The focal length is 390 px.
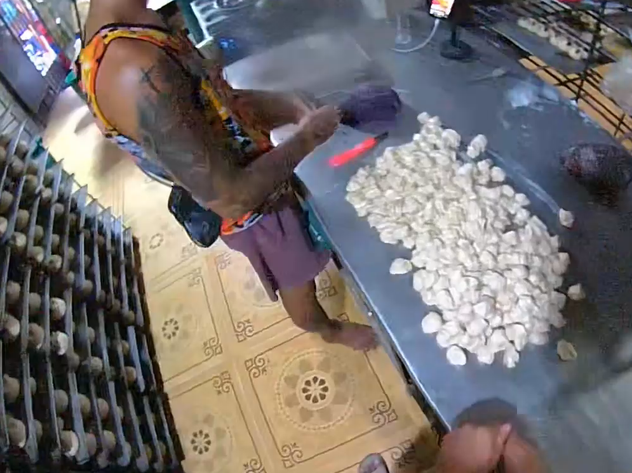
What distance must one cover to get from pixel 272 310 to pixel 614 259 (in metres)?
1.362

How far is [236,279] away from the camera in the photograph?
5.930 feet

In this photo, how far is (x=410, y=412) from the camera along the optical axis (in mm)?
1295

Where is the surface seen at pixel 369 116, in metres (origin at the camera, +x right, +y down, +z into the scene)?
(0.132, -0.320, 1.000)

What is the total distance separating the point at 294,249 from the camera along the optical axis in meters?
0.992

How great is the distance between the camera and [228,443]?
1385 mm

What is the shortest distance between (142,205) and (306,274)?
5.604ft

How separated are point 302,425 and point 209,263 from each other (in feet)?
2.987

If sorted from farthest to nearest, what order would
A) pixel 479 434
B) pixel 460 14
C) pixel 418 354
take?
pixel 460 14 → pixel 418 354 → pixel 479 434

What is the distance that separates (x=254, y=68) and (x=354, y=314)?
1.028 m

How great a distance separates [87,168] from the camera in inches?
112.08

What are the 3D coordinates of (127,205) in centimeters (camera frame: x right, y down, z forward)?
(-123.6, -23.1, 233.8)

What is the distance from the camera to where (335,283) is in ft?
5.281

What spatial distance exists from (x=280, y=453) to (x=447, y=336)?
0.991 meters

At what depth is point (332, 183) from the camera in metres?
0.904

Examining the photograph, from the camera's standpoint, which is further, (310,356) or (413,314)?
(310,356)

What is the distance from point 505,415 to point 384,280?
1.149 feet

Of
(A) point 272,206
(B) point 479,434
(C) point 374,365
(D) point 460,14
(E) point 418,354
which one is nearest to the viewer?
(B) point 479,434

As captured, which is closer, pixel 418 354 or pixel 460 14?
pixel 418 354

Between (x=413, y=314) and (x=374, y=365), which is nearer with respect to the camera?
(x=413, y=314)

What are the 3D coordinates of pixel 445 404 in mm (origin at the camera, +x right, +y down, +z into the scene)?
(222, 295, 613)

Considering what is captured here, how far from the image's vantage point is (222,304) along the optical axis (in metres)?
1.763

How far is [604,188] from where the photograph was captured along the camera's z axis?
714mm
